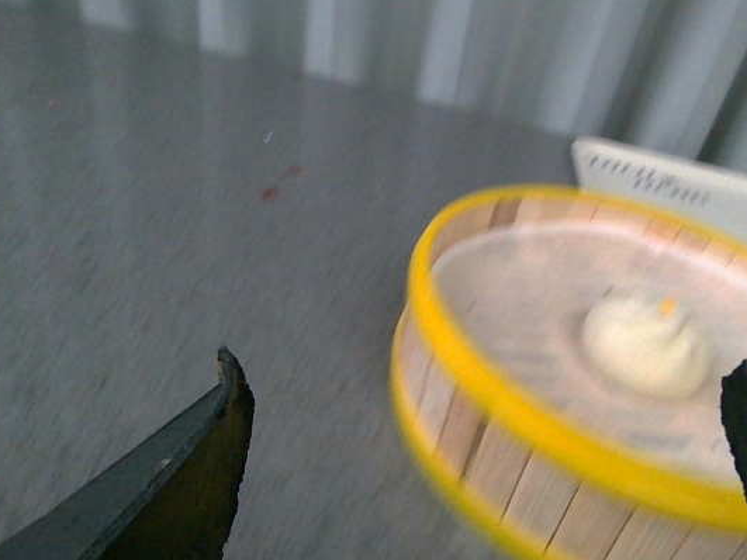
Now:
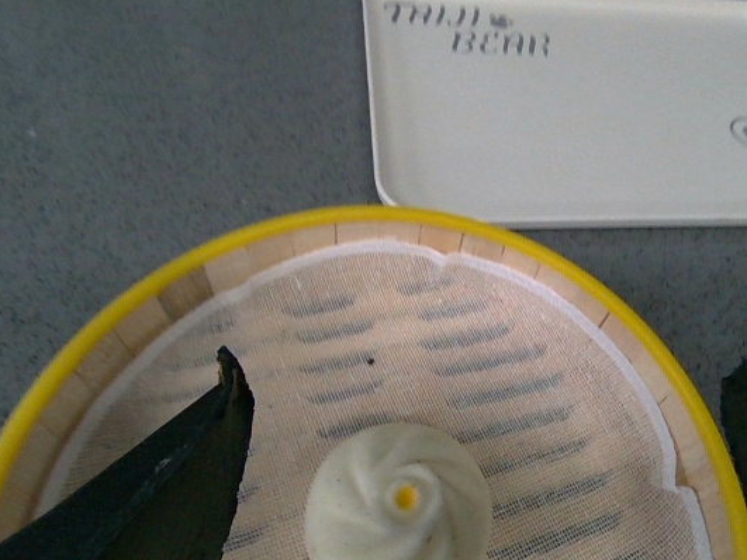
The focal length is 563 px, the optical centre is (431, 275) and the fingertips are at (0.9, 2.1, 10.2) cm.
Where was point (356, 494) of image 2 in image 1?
[629, 306]
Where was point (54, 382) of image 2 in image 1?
[434, 231]
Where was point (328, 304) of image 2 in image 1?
[578, 259]
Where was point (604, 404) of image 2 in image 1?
out of view
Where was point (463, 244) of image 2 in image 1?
[677, 236]
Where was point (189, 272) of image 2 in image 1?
[512, 197]
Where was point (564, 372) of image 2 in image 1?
out of view
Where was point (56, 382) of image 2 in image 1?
[435, 231]
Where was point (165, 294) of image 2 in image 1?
[498, 205]
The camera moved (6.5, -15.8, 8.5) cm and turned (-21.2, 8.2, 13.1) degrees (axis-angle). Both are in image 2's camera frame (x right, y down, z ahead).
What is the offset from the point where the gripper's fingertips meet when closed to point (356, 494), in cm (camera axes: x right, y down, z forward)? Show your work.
Same point in image 1: (629, 306)
Lens distortion: small
Without the rotation = (629, 306) rotated by (21.2, -8.2, -13.1) degrees = (529, 57)
Disparity in y = 57 − 494 = -437 px
Pixels from centre = 57 − 275 = -218 px
Depth = (focal length × move down − pixels from centre × move ahead) ÷ disparity = (563 × (-15.8) − (-218) × 8.5) ÷ (-437) = (-8895.4 − (-1853)) ÷ (-437) = -7042.4 ÷ (-437) = 16.1 cm
Right of the camera = (x − centre x) × depth ÷ focal length = (356 − 431) × 16.1 ÷ 563 = -2.1 cm
Down from the camera = (y − centre y) × depth ÷ focal length = (494 − 275) × 16.1 ÷ 563 = 6.3 cm
From the fingertips = (right, down, depth) − fingertips = (-2.1, 6.3, 16.1) − (0.9, 2.1, 10.2) = (-3.0, 4.2, 5.9) cm
Is that point where the fingertips would close? no
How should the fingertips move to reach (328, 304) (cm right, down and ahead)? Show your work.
Same point in image 1: (578, 259)
Lens distortion: small
Without the rotation = (578, 259) rotated by (21.2, -8.2, -13.1) degrees = (471, 16)
Disparity in y = 16 − 304 = -288 px
Pixels from centre = 16 − 275 = -259 px
Depth = (focal length × move down − pixels from centre × move ahead) ÷ disparity = (563 × (-15.8) − (-259) × 8.5) ÷ (-288) = (-8895.4 − (-2201.5)) ÷ (-288) = -6693.9 ÷ (-288) = 23.2 cm
Right of the camera = (x − centre x) × depth ÷ focal length = (328 − 431) × 23.2 ÷ 563 = -4.2 cm
Down from the camera = (y − centre y) × depth ÷ focal length = (304 − 275) × 23.2 ÷ 563 = 1.2 cm
From the fingertips = (right, down, depth) − fingertips = (-4.2, 1.2, 23.2) − (0.9, 2.1, 10.2) = (-5.1, -0.9, 13.0) cm
Is that point where the fingertips would close? no
